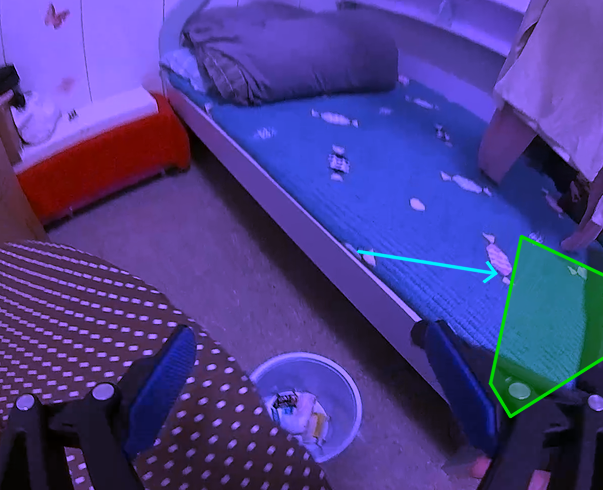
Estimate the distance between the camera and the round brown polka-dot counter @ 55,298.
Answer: 19.7 cm
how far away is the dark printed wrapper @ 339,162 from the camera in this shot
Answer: 84.8 cm
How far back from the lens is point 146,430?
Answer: 6.8 cm
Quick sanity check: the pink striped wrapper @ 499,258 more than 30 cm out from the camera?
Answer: yes
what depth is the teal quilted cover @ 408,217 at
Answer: 72.0 cm
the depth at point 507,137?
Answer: 70.4 cm
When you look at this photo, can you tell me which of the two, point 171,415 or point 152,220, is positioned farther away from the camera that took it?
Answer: point 152,220
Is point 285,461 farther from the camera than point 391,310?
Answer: no
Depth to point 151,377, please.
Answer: 7.9 cm
